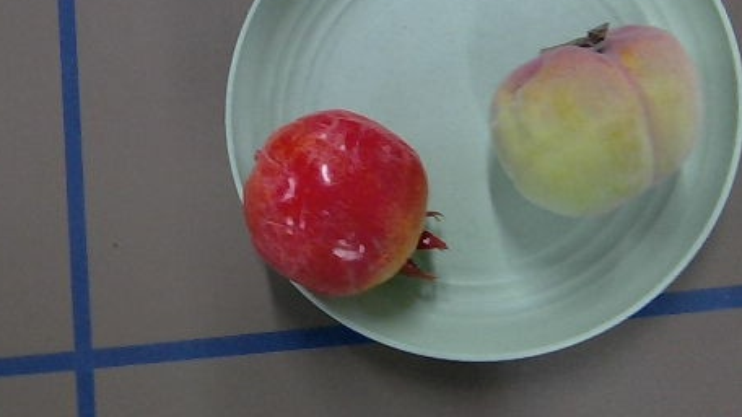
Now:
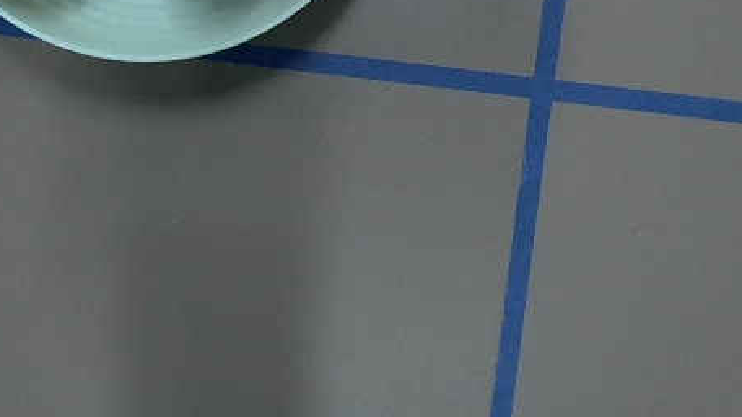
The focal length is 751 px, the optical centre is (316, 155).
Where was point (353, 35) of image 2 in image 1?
[722, 264]
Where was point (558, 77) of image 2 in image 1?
out of view
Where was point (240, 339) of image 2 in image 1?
out of view
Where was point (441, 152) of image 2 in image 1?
out of view
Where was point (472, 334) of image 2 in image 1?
out of view
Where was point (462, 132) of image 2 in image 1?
out of view
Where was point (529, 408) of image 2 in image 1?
out of view
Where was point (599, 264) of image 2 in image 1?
out of view
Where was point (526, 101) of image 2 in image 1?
out of view
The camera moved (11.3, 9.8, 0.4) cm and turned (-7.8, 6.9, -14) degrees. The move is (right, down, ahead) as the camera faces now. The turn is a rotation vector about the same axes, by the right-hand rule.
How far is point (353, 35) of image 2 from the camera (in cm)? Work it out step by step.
In image 1: (722, 264)
Lens distortion: small
With the camera's turn undone = (722, 264) rotated by (7.8, -6.9, 14) degrees = (583, 236)
Disparity in x = 583 − 353 = 230 px
Pixels from centre = 583 − 316 = 267 px
Depth = (focal length × move right − pixels from centre × move ahead) / disparity = (751 × 11.3 − 267 × 0.4) / 230 = (8486.3 − 106.8) / 230 = 8379.5 / 230 = 36.4 cm
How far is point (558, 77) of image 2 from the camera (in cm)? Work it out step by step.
In image 1: out of view, so can't triangulate
Depth ≈ 35.8 cm
